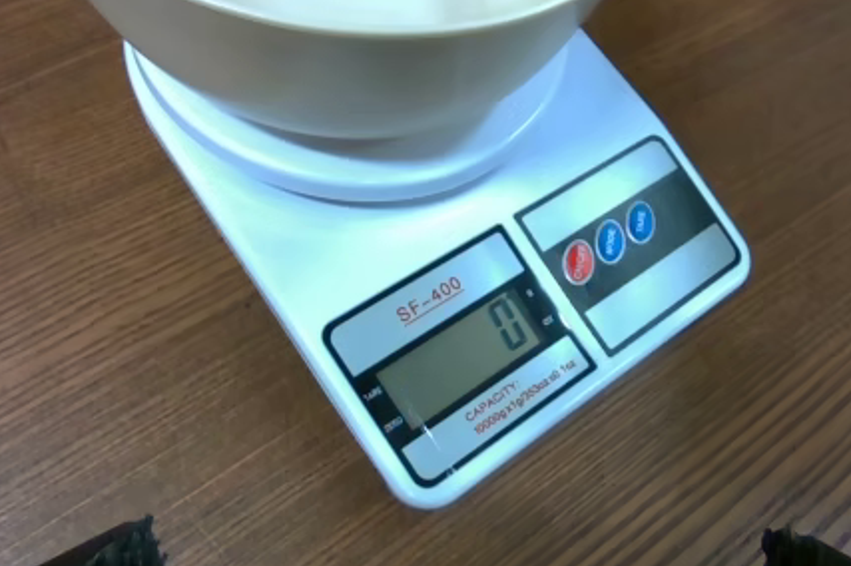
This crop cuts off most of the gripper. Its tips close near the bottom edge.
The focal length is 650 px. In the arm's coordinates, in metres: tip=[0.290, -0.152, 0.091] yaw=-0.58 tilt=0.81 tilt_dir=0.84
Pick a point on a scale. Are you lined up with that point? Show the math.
Scale: pixel (483, 260)
Where the gripper would land if it went straight down: (416, 564)
Error right in the image ~ 0.015 m
Error up in the image ~ 0.091 m
Image right, in the arm's axes = (cos(yaw), sin(yaw)) = (cos(-0.58), sin(-0.58)) = (0.836, -0.548)
Image up, in the arm's axes = (-sin(yaw), cos(yaw)) = (0.548, 0.836)
Move = error right * image right + error up * image up = 0.015 * (0.836, -0.548) + 0.091 * (0.548, 0.836) = (0.062, 0.068) m
New position = tip + move = (0.290, -0.152) + (0.062, 0.068) = (0.352, -0.084) m
Distance to move = sqrt(0.062**2 + 0.068**2) = 0.092 m
Lined up (within 0.02 m)? 0.092 >= 0.02, so no
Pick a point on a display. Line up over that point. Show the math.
Display: pixel (487, 339)
Where the gripper would land if it went straight down: (416, 564)
Error right in the image ~ 0.018 m
Error up in the image ~ 0.066 m
Image right, in the arm's axes = (cos(yaw), sin(yaw)) = (cos(-0.58), sin(-0.58)) = (0.836, -0.548)
Image up, in the arm's axes = (-sin(yaw), cos(yaw)) = (0.548, 0.836)
Move = error right * image right + error up * image up = 0.018 * (0.836, -0.548) + 0.066 * (0.548, 0.836) = (0.051, 0.045) m
New position = tip + move = (0.290, -0.152) + (0.051, 0.045) = (0.341, -0.107) m
Distance to move = sqrt(0.051**2 + 0.045**2) = 0.068 m
Lined up before the move (within 0.02 m)? 0.068 >= 0.02, so no
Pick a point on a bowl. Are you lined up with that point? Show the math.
Bowl: pixel (337, 74)
Where the gripper would land if it went straight down: (416, 564)
Error right in the image ~ -0.027 m
Error up in the image ~ 0.098 m
Image right, in the arm's axes = (cos(yaw), sin(yaw)) = (cos(-0.58), sin(-0.58)) = (0.836, -0.548)
Image up, in the arm's axes = (-sin(yaw), cos(yaw)) = (0.548, 0.836)
Move = error right * image right + error up * image up = -0.027 * (0.836, -0.548) + 0.098 * (0.548, 0.836) = (0.031, 0.097) m
New position = tip + move = (0.290, -0.152) + (0.031, 0.097) = (0.321, -0.055) m
Distance to move = sqrt(0.031**2 + 0.097**2) = 0.102 m
Lined up (within 0.02 m)? 0.102 >= 0.02, so no
